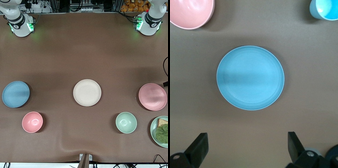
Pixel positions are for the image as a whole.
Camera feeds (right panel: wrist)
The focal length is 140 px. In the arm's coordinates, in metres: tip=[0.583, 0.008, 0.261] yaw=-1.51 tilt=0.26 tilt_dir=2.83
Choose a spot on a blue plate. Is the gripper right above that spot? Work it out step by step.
Blue plate: at (250, 78)
Spot straight below the gripper: (261, 73)
Error right in the image ≈ -0.032 m
Error up in the image ≈ -0.015 m
Image right, in the arm's axes = (cos(yaw), sin(yaw)) = (cos(-1.51), sin(-1.51)) = (0.061, -0.998)
Image up, in the arm's axes = (-sin(yaw), cos(yaw)) = (0.998, 0.061)
Move = error right * image right + error up * image up = -0.032 * (0.061, -0.998) + (-0.015) * (0.998, 0.061) = (-0.017, 0.031) m
Goal = tip + move = (0.583, 0.008) + (-0.017, 0.031) = (0.566, 0.039) m
Distance to move = sqrt((-0.017)^2 + 0.031^2) = 0.035 m
Lined up (within 0.02 m)? 0.035 >= 0.02, so no
